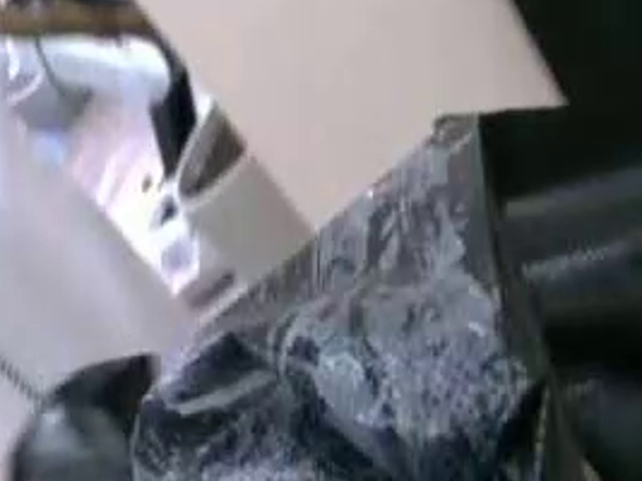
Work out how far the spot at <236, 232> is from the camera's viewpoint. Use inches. 51.7
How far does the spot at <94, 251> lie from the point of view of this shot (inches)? 51.5
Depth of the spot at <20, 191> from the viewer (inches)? 48.0
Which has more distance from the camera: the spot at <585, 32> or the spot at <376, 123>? spot at <376, 123>
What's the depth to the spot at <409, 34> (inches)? 28.5
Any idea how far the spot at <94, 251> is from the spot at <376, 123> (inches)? 26.6
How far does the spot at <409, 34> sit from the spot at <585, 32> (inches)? 6.9
